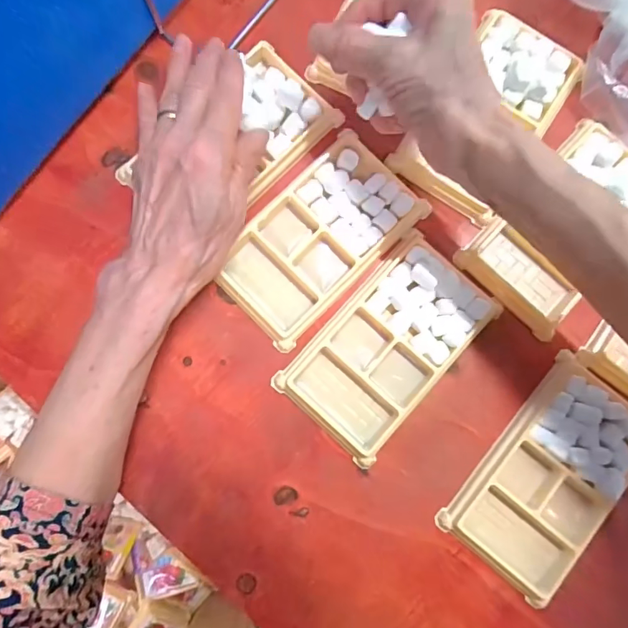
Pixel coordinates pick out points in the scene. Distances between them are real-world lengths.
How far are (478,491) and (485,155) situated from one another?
0.640 feet

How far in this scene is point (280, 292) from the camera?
0.299 metres

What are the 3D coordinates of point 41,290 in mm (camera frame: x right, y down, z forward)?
(-179, -15, 297)

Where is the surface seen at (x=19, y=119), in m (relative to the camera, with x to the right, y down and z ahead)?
(-0.308, -0.203, 0.472)

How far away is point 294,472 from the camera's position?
0.936ft

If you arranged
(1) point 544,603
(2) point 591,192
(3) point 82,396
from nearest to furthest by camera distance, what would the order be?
(2) point 591,192 → (3) point 82,396 → (1) point 544,603

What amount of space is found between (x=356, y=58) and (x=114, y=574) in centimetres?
57.8

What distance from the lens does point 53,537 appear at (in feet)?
0.782

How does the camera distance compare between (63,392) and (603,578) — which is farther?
(603,578)

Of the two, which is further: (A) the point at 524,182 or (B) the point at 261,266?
(B) the point at 261,266

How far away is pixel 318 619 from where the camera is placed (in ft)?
0.897

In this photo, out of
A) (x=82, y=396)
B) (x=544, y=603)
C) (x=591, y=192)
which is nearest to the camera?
(x=591, y=192)

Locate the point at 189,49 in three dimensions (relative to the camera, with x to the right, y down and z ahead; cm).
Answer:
(-7.8, -16.4, 28.1)

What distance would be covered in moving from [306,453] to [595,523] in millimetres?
180

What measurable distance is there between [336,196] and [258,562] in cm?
23.6

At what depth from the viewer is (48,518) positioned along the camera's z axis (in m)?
0.238

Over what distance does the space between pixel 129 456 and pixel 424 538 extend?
0.191m

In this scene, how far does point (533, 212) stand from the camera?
208 mm

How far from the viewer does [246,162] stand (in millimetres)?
271

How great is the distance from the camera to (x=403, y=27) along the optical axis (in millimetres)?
237

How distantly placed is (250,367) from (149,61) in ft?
0.741

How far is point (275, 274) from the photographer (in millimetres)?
302

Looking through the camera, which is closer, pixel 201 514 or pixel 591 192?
pixel 591 192
